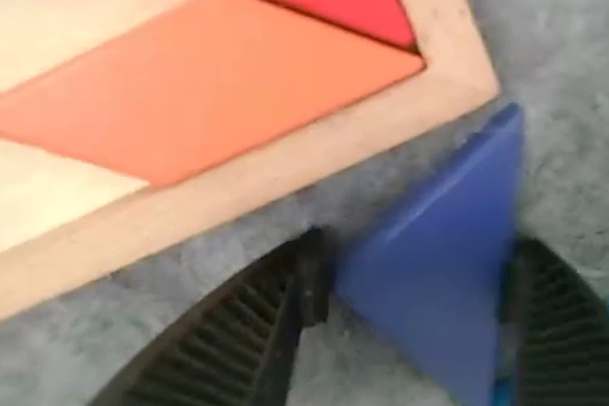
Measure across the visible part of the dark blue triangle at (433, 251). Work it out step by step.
Actual size ≈ 2.7 cm
Endpoints: (356, 242), (504, 260)
Apparent size = √((504 - 356)² + (260 - 242)²) = 149 px
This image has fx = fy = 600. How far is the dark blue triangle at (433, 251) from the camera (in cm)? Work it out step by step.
Depth = focal length · actual size / apparent size = 600 · 2.7 / 149 = 10.9 cm
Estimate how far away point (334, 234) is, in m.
0.115
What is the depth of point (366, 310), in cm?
11.1
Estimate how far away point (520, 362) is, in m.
0.089
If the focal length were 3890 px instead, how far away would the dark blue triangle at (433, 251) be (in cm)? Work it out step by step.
Depth = focal length · actual size / apparent size = 3890 · 2.7 / 149 = 70.5 cm
